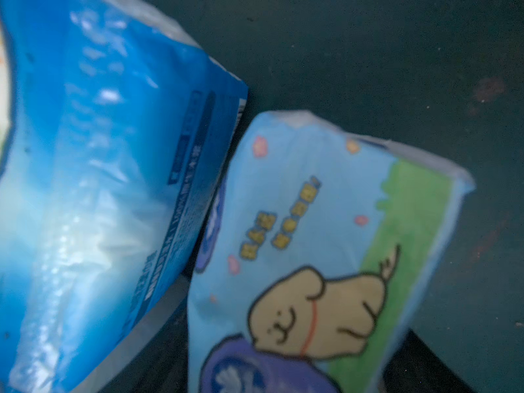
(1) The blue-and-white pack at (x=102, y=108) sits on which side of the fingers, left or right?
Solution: With respect to the fingers, the blue-and-white pack at (x=102, y=108) is located on the left.
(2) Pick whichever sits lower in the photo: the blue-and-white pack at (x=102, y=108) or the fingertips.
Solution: In the photo, the fingertips appear lower than the blue-and-white pack at (x=102, y=108).
